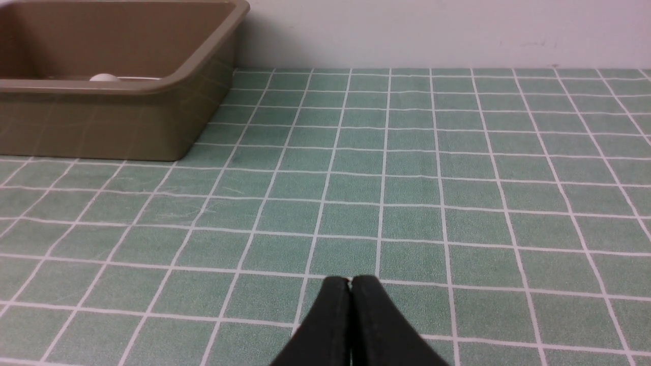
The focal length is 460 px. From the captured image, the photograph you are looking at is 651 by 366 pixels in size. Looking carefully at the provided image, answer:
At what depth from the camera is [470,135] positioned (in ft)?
1.377

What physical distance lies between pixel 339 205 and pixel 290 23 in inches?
11.46

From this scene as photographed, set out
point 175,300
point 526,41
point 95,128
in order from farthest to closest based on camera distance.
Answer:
point 526,41, point 95,128, point 175,300

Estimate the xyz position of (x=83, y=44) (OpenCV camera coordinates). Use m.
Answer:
(-0.303, -0.176, 0.557)

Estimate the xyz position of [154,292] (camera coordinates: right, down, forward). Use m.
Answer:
(-0.116, 0.065, 0.297)

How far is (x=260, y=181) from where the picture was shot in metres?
0.378

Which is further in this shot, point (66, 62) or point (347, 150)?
point (66, 62)

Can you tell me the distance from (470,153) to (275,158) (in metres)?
0.168

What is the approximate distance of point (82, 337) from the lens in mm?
273

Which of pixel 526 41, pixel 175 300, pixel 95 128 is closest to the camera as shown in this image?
pixel 175 300

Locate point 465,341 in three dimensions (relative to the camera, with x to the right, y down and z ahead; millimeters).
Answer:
(72, 83, 256)

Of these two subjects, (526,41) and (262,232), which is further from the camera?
(526,41)

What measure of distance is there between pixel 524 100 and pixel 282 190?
267 mm

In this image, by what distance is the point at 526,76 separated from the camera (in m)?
0.508

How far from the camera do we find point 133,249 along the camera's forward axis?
32.4 centimetres

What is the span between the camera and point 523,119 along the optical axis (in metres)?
0.435

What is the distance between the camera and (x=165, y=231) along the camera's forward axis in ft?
1.097

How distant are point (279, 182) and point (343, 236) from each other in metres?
0.084

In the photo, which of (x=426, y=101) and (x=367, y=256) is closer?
(x=367, y=256)

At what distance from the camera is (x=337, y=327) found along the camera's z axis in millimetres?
89

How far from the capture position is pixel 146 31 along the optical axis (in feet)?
1.757

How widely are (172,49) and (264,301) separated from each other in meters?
0.380

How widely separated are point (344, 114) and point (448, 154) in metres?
0.121
